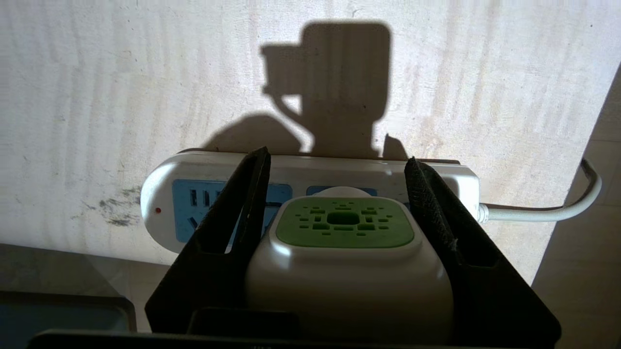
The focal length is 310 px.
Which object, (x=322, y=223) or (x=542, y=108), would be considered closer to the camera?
(x=322, y=223)

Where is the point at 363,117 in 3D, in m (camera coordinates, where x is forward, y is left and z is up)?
(0.190, -0.031, 0.035)

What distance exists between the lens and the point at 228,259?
7.8 centimetres

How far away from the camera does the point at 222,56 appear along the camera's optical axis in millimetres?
184

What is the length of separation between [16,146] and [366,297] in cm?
24.8

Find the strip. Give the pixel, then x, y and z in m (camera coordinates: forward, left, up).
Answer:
[301, 179], at (0.161, 0.006, -0.002)

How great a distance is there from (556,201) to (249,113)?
206mm

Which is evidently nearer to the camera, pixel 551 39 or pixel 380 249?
pixel 380 249

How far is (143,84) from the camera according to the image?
190 mm

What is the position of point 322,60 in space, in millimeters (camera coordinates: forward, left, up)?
(182, -6, 66)

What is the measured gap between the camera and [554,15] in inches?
6.76

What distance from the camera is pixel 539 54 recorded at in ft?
0.583

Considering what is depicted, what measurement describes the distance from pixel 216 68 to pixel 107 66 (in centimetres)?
6.7

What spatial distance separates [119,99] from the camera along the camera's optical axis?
7.57 inches

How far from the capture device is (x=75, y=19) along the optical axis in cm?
18.1

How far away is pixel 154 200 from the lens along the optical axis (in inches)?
6.68

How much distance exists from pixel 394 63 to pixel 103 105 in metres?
0.179

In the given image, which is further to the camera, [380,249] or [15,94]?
[15,94]
